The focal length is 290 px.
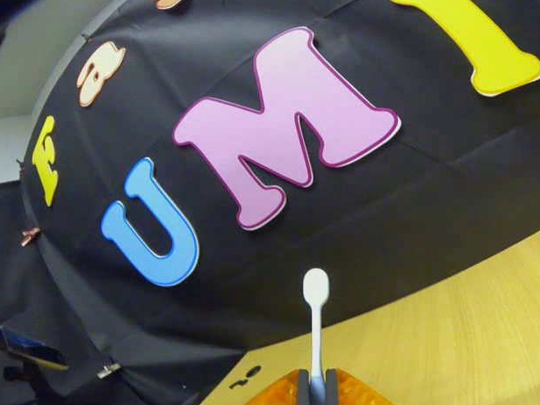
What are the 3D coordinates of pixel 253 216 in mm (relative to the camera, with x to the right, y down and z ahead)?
(-32, 30, 538)

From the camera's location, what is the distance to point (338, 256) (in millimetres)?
501

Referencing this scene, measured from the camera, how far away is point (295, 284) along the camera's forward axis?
0.556 metres

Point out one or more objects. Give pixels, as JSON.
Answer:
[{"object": "toothbrush", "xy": [316, 320]}]

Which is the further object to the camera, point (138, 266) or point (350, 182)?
point (138, 266)

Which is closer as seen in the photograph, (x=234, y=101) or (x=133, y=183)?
(x=234, y=101)

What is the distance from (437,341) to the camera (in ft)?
0.998

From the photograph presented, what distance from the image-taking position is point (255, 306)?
2.031 ft

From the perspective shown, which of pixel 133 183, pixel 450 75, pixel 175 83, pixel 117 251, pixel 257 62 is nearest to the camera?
pixel 450 75

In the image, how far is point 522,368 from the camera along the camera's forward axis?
0.503ft

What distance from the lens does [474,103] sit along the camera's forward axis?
0.321m

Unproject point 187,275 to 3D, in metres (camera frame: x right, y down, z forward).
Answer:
(-0.209, 0.195, 0.661)

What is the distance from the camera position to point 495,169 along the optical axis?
33.5 cm

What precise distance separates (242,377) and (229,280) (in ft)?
0.994

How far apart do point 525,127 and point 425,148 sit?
18.1 cm

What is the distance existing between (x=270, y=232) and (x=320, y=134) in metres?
0.225

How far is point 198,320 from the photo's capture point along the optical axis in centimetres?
70.4

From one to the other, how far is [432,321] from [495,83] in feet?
1.462
